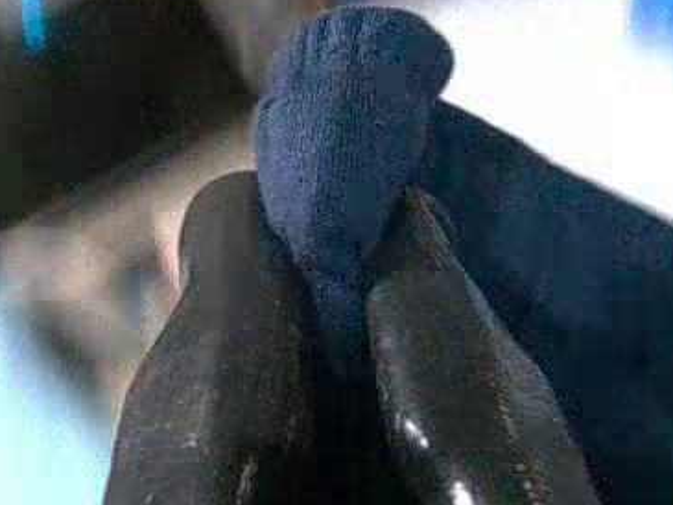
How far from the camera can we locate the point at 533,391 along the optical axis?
0.064 metres

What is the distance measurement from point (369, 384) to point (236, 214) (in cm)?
2.3

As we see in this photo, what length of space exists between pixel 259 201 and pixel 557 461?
0.131 feet

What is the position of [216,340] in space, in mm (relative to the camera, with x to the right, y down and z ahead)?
(-10, 7, 63)

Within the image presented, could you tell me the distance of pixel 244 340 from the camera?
0.063 meters

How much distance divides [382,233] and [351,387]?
1.6 cm

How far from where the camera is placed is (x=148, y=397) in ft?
0.204

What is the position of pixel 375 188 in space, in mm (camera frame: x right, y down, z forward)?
(4, -6, 74)

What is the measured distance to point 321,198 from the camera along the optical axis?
2.86 inches

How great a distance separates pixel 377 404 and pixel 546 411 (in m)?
0.015

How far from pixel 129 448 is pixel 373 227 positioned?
3.0 cm

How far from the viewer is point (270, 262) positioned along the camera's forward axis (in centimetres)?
7.3

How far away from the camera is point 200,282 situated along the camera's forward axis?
2.80 inches

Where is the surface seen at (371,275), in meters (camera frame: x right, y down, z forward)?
(0.003, 0.002, 0.073)

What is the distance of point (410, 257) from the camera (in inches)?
2.89

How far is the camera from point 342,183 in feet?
0.239

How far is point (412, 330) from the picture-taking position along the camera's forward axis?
6.6 centimetres
